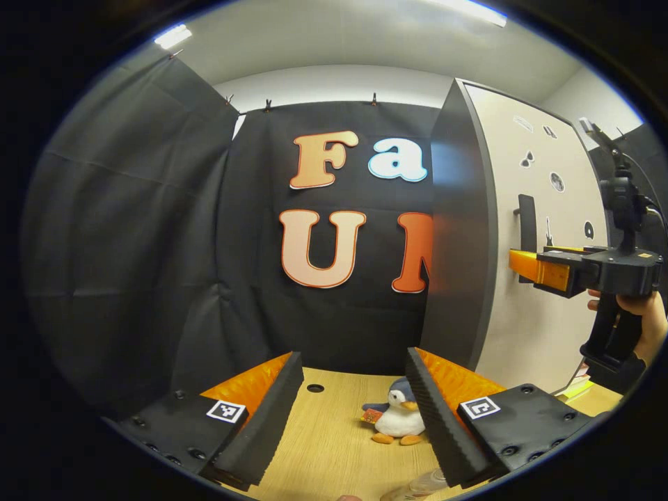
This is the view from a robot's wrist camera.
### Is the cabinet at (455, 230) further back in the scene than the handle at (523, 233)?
yes

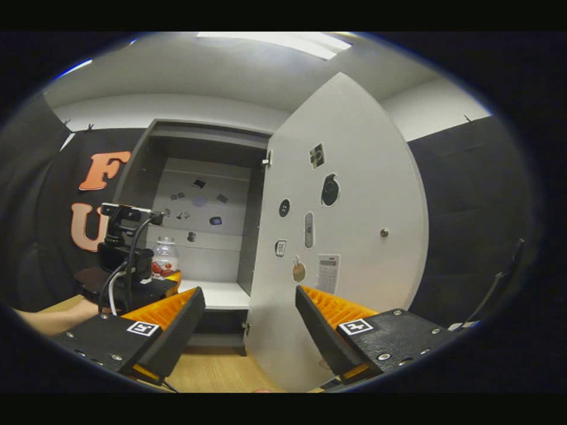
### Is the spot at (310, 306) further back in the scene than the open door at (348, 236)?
no

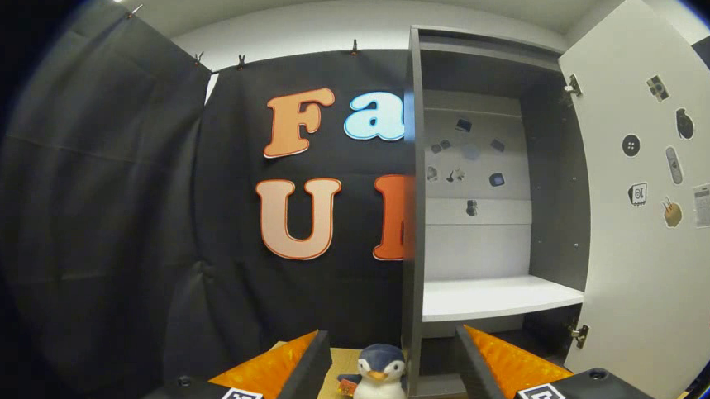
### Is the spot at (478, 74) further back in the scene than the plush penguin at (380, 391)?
yes

